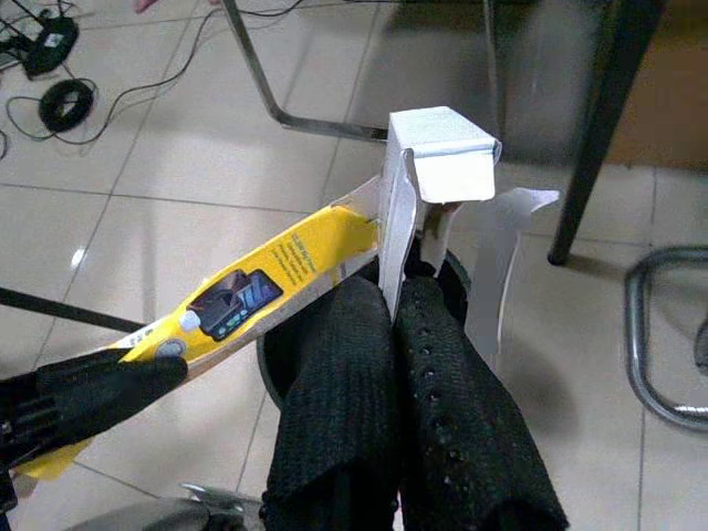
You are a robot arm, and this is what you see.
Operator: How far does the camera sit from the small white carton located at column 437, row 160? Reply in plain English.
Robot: The small white carton located at column 437, row 160 sits about 8.2 cm away.
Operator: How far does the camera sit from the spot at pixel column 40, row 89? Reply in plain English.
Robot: The spot at pixel column 40, row 89 sits about 125.8 cm away.
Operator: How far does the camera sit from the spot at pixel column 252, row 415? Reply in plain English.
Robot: The spot at pixel column 252, row 415 sits about 73.9 cm away.
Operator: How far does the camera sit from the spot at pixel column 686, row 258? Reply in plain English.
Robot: The spot at pixel column 686, row 258 sits about 61.7 cm away.
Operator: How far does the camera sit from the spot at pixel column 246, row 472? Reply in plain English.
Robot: The spot at pixel column 246, row 472 sits about 71.0 cm away.
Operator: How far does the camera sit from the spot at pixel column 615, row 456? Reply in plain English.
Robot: The spot at pixel column 615, row 456 sits about 58.1 cm away.
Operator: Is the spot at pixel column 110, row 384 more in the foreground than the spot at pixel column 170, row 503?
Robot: Yes
